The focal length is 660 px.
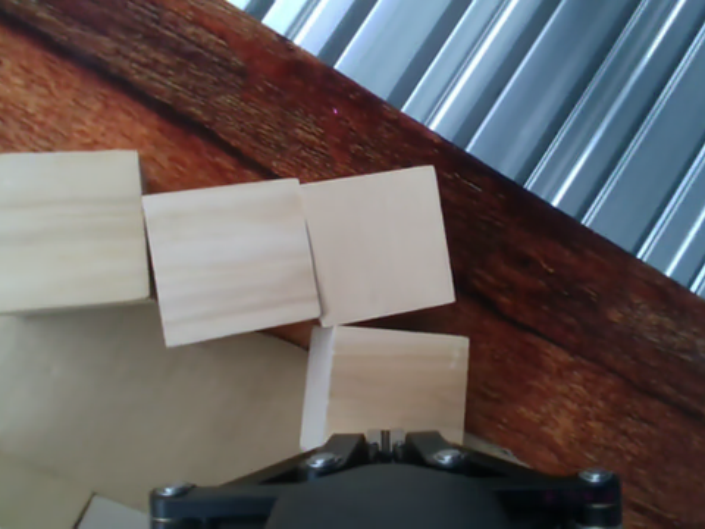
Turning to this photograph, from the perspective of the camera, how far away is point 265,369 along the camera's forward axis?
1.063ft

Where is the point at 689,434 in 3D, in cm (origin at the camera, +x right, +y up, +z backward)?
(19.2, -9.7, -36.9)

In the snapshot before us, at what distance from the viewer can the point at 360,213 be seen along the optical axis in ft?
0.90

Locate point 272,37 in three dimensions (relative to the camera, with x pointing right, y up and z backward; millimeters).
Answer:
(-38, 110, -324)

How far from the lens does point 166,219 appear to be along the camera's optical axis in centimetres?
26.0

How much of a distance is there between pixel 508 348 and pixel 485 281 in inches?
1.52

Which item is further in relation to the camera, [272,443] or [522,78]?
[522,78]

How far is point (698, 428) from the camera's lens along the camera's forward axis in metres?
0.37

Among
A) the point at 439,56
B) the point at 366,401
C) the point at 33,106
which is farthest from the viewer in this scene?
the point at 439,56

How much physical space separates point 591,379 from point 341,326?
164 mm

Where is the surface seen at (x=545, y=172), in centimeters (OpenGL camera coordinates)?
(10.4, 4.9, -35.1)

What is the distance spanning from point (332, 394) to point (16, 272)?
0.12m

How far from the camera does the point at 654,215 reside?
0.36 metres

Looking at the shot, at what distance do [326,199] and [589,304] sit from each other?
0.17 meters

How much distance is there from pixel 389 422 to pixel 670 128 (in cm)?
23.3

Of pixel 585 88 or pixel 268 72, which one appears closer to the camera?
pixel 268 72

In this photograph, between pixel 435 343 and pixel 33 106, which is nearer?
pixel 435 343

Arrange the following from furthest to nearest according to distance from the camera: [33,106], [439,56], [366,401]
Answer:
[439,56], [33,106], [366,401]

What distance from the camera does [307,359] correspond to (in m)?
0.33

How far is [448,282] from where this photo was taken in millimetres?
281

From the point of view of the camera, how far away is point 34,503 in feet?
0.92

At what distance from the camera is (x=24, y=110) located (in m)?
0.31

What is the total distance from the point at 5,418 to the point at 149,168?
0.415ft
